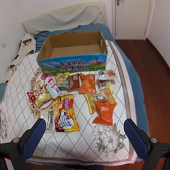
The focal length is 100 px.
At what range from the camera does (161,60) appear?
4.962 feet

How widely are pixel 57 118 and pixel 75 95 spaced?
14.3 centimetres

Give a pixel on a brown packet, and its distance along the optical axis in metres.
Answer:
[73, 83], 0.466 metres

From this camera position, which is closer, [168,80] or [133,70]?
[133,70]

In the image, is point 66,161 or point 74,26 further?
point 74,26

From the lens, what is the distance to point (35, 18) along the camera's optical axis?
126.8cm

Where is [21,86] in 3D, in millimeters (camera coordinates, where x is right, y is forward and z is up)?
(-401, 518, -3)

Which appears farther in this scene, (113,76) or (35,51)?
(35,51)

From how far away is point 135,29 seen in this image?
5.500 feet

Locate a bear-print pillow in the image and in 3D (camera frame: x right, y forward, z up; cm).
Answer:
(25, 47), at (-91.0, 121.5, 58.8)

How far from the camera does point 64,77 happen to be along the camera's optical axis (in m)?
0.471

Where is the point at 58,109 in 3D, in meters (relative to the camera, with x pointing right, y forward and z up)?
(-0.123, 0.433, -0.113)

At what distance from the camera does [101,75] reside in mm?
455

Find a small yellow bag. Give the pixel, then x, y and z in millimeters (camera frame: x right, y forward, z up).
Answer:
(41,95), at (-225, 463, -50)

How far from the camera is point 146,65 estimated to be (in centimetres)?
146.8

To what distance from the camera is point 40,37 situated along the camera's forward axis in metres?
1.453

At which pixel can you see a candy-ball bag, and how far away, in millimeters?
(62, 80), 466 millimeters

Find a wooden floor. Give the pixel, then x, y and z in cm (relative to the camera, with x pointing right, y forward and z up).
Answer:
(161,79), at (130.6, 129.1, 12.1)

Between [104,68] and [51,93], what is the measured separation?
0.285m

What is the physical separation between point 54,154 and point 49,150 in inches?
1.30

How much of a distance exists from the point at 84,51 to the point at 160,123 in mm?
1294

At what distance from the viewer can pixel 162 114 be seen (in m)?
1.001

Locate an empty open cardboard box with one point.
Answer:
[72, 55]
